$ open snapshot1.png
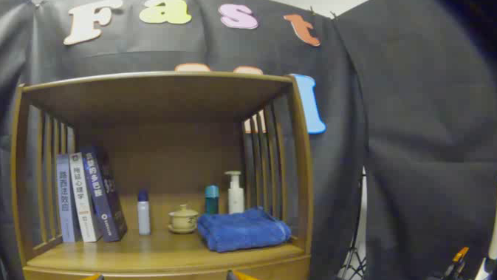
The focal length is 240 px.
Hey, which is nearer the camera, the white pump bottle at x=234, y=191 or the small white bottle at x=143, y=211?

small white bottle

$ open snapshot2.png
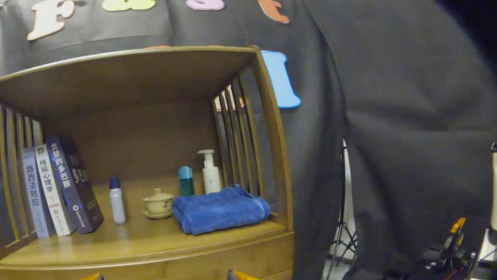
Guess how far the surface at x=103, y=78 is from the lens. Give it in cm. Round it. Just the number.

44

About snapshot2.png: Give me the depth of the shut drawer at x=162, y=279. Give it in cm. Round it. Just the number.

29

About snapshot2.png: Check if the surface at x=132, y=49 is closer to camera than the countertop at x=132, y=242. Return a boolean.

False

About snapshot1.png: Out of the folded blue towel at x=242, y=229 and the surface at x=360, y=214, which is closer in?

folded blue towel at x=242, y=229

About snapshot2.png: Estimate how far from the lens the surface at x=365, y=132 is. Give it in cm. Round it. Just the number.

109

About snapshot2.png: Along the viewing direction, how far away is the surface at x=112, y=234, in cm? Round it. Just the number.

41

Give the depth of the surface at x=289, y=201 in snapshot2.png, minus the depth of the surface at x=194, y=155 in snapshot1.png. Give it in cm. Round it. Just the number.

-33

